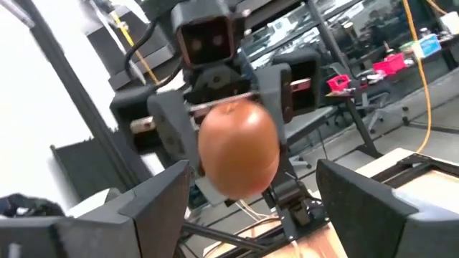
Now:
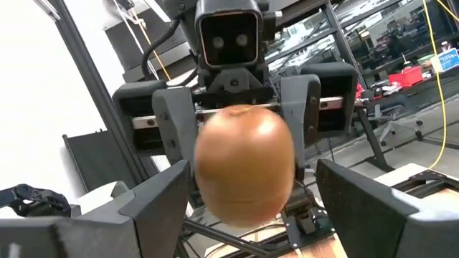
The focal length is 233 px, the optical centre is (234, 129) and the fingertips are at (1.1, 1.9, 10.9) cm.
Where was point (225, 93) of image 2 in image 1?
[210, 89]
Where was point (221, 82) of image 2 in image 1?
[205, 80]
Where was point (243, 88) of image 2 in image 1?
[225, 83]
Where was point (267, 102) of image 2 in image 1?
[246, 92]
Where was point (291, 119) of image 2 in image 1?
[270, 105]
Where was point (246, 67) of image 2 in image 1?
[225, 64]
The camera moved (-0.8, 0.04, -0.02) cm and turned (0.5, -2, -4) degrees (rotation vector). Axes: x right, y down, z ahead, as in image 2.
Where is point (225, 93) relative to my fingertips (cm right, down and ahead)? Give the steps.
Match in image 1: (210, 89)
Lens distortion: small
Corrected for the turn = (210, 89) rotated by (-0.5, 2, 4) degrees = (221, 90)
Parallax in x = 221 - 225 = -4 px, too small to triangulate
Depth by eye ≈ 17.4 cm
Right of the camera = (x - centre x) * depth / focal length = (225 - 234) * 17.4 / 233 = -0.7 cm
Down from the camera = (y - centre y) * depth / focal length = (93 - 129) * 17.4 / 233 = -2.7 cm
Offset = (right, down, depth) - fingertips = (-0.7, -2.7, 17.4) - (1.1, 1.9, 10.9) = (-1.8, -4.6, 6.5) cm
If I closed now, would that point be between the fingertips? no
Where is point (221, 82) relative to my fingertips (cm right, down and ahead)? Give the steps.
Match in image 1: (205, 80)
Lens distortion: small
Corrected for the turn = (205, 80) rotated by (-0.5, 2, 4) degrees = (217, 81)
Parallax in x = 217 - 221 = -4 px, too small to triangulate
Depth by eye ≈ 17.3 cm
Right of the camera = (x - centre x) * depth / focal length = (221 - 234) * 17.3 / 233 = -1.0 cm
Down from the camera = (y - centre y) * depth / focal length = (82 - 129) * 17.3 / 233 = -3.5 cm
Offset = (right, down, depth) - fingertips = (-1.0, -3.5, 17.3) - (1.1, 1.9, 10.9) = (-2.1, -5.4, 6.4) cm
If I closed now, would that point be between the fingertips? no
